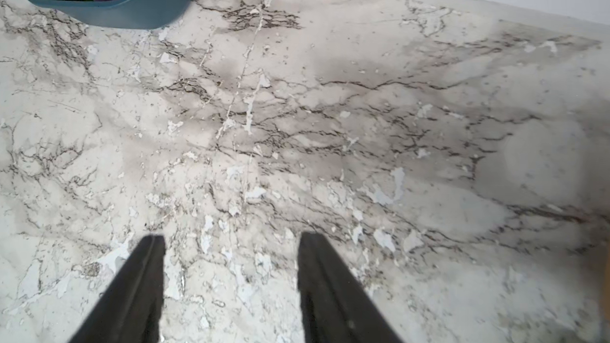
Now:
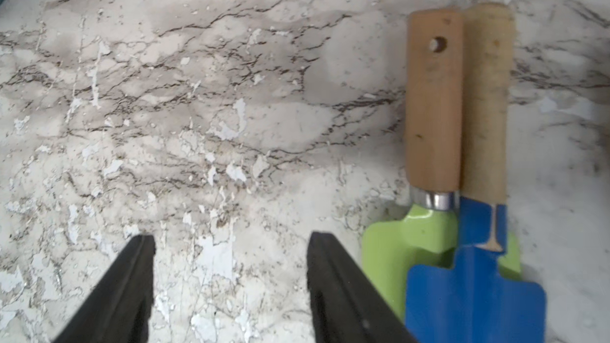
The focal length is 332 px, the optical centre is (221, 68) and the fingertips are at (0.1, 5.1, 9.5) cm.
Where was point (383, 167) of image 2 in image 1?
[563, 290]
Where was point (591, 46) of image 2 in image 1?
out of view
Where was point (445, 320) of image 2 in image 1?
out of view
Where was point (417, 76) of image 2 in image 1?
out of view
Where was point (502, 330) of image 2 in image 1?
out of view
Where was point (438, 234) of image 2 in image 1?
out of view
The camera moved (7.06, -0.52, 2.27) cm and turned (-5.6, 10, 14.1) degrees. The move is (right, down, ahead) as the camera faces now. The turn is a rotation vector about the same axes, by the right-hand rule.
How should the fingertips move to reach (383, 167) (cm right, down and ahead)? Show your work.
Same point in image 1: (563, 290)
Lens distortion: small
Corrected for the turn = (563, 290) rotated by (5.6, -10, -14.1) degrees = (481, 153)
Disparity in x = 481 - 383 = 98 px
Pixels from centre = 481 - 221 = 260 px
Depth = (focal length * move right - pixels from centre * move ahead) / disparity = (332 * 7.06 - 260 * 2.27) / 98 = (2343.92 - 590.2) / 98 = 1753.72 / 98 = 17.9 cm
Right of the camera: about 8.7 cm
Down from the camera: about 5.0 cm
From the fingertips = (right, down, depth) - fingertips = (8.7, 5.0, 17.9) - (0.1, 5.1, 9.5) = (8.6, -0.1, 8.4) cm
If I closed now, would that point be between the fingertips? no
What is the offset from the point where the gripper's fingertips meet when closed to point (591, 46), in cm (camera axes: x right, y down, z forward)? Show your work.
Same point in image 1: out of view, so can't triangulate
Depth by eye: about 16.5 cm
Right of the camera = (x - centre x) * depth / focal length = (591 - 221) * 16.5 / 332 = 18.4 cm
Down from the camera = (y - centre y) * depth / focal length = (46 - 68) * 16.5 / 332 = -1.1 cm
From the fingertips = (right, down, depth) - fingertips = (18.4, -1.1, 16.5) - (0.1, 5.1, 9.5) = (18.3, -6.2, 7.0) cm
If I closed now, would that point be between the fingertips? no
